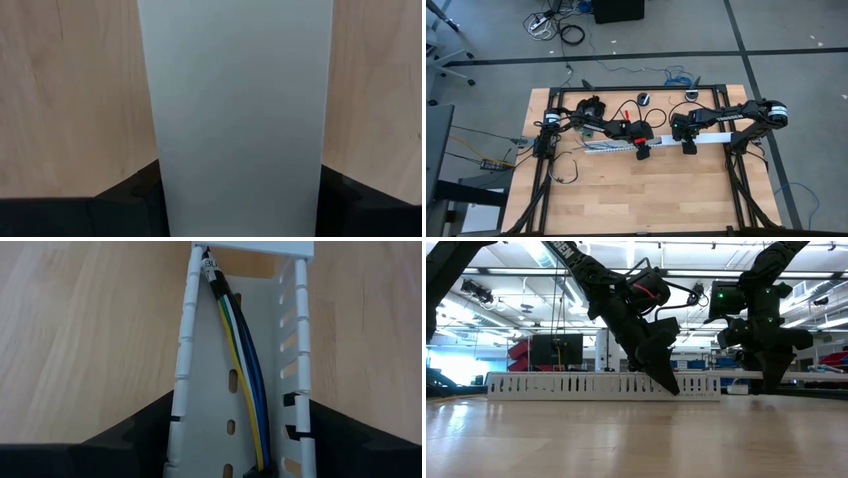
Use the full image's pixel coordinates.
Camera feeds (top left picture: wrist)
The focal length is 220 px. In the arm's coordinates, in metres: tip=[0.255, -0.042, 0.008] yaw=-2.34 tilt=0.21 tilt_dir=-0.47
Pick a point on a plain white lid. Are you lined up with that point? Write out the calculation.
Plain white lid: pixel (240, 113)
Where the gripper would land: (233, 156)
Error right in the image: about 0.000 m
Error up in the image: about 0.027 m
Image right, in the arm's axes = (cos(yaw), sin(yaw)) = (cos(-2.34), sin(-2.34)) = (-0.696, -0.718)
Image up, in the arm's axes = (-sin(yaw), cos(yaw)) = (0.718, -0.696)
Move = error right * image right + error up * image up = 0.000 * (-0.696, -0.718) + 0.027 * (0.718, -0.696) = (0.019, -0.019) m
Goal = tip + move = (0.255, -0.042) + (0.019, -0.019) = (0.274, -0.061) m
Length of the move = sqrt(0.019^2 + (-0.019)^2) = 0.027 m
Lined up (within 0.02 m)? 0.027 >= 0.02, so no
